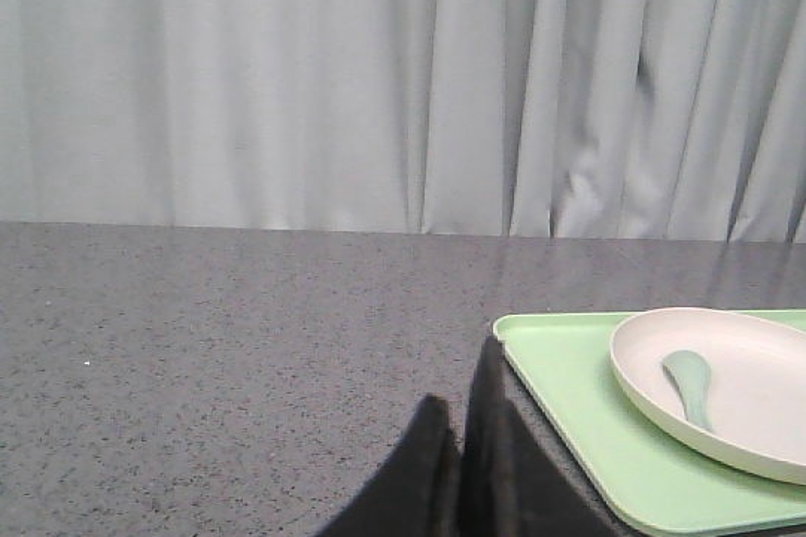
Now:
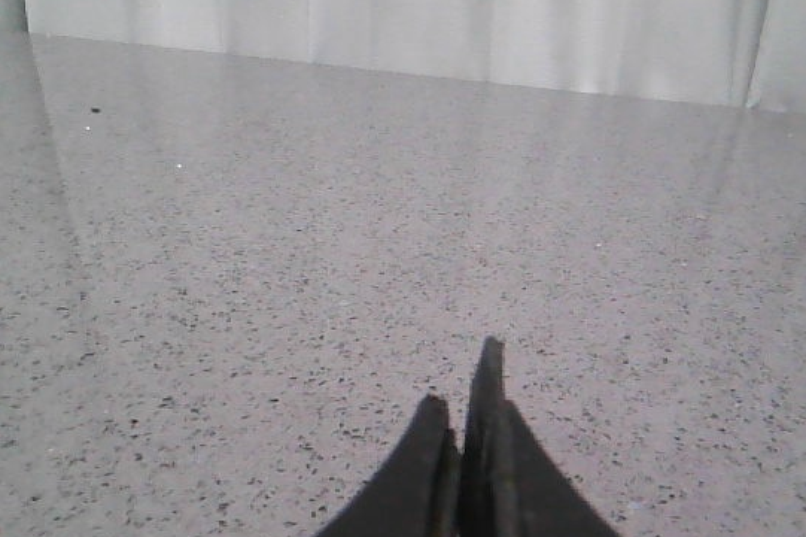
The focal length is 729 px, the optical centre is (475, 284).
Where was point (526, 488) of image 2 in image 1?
on the gripper
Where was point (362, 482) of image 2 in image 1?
out of view
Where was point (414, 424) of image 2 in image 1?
on the gripper
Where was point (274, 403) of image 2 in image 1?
out of view
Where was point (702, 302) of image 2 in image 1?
hidden
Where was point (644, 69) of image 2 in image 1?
[328, 205]
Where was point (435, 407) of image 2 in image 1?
on the gripper
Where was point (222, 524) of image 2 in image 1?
out of view
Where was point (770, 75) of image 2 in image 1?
[438, 205]
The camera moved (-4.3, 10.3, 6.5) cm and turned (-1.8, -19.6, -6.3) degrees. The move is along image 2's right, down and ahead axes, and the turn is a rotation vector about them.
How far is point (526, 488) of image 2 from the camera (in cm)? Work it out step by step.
Match in image 1: it moves with the camera, so can't triangulate
Estimated depth: about 8.7 cm
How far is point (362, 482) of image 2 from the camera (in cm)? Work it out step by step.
Match in image 1: out of view, so can't triangulate
Estimated depth: about 21.4 cm
